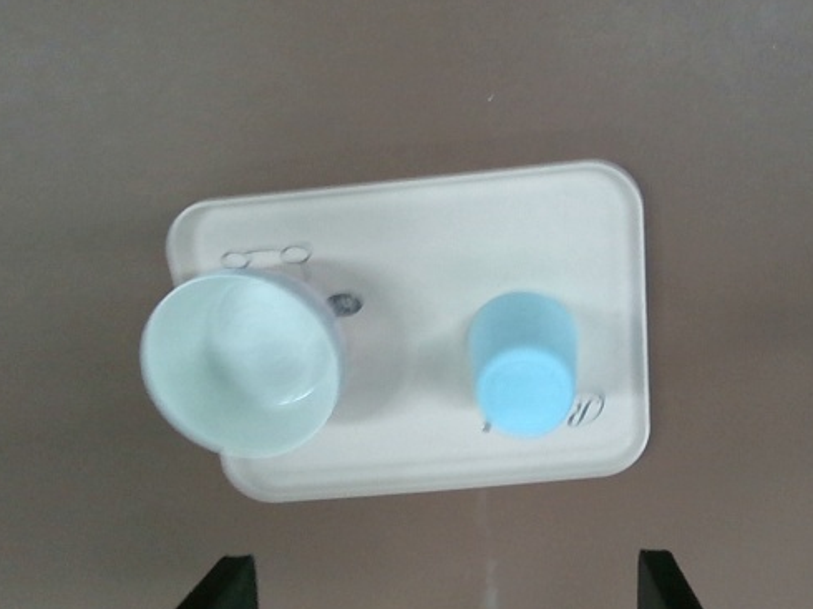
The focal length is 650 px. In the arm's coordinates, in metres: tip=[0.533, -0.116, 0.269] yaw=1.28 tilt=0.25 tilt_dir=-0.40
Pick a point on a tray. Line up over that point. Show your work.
Tray: at (452, 239)
Going straight down, the gripper lands at: (486, 276)
Gap right in the picture ≈ -0.021 m
Gap up in the picture ≈ 0.025 m
Picture right, in the arm's axes = (cos(yaw), sin(yaw)) = (cos(1.28), sin(1.28)) = (0.287, 0.958)
Picture up, in the arm's axes = (-sin(yaw), cos(yaw)) = (-0.958, 0.287)
Move = gap right × picture right + gap up × picture up = -0.021 × (0.287, 0.958) + 0.025 × (-0.958, 0.287) = (-0.030, -0.013) m
Goal = tip + move = (0.533, -0.116) + (-0.030, -0.013) = (0.503, -0.129) m
Distance to move = √((-0.030)² + (-0.013)²) = 0.033 m
Lined up to begin with (within 0.02 m)? 0.033 ≥ 0.02, so no
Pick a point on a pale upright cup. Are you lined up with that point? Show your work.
Pale upright cup: at (239, 364)
Going straight down, the gripper lands at: (486, 276)
Gap right in the picture ≈ -0.166 m
Gap up in the picture ≈ -0.054 m
Picture right, in the arm's axes = (cos(yaw), sin(yaw)) = (cos(1.28), sin(1.28)) = (0.287, 0.958)
Picture up, in the arm's axes = (-sin(yaw), cos(yaw)) = (-0.958, 0.287)
Move = gap right × picture right + gap up × picture up = -0.166 × (0.287, 0.958) + (-0.054) × (-0.958, 0.287) = (0.004, -0.175) m
Goal = tip + move = (0.533, -0.116) + (0.004, -0.175) = (0.537, -0.291) m
Distance to move = √(0.004² + (-0.175)²) = 0.175 m
Lined up (within 0.02 m)? 0.175 ≥ 0.02, so no
